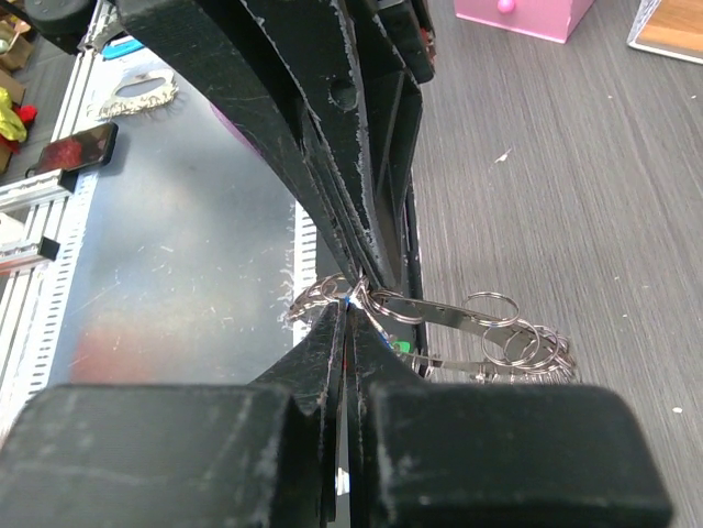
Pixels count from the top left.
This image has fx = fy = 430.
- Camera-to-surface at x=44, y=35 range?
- Approx. 1.357 metres
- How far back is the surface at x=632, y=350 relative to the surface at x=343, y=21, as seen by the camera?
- Approx. 0.256 metres
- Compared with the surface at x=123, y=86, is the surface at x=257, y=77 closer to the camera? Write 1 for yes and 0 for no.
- 1
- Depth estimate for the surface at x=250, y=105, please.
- Approx. 0.123 metres
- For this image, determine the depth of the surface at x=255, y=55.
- Approx. 0.113 metres
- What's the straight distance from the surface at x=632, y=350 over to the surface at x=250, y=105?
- Approx. 0.371 metres
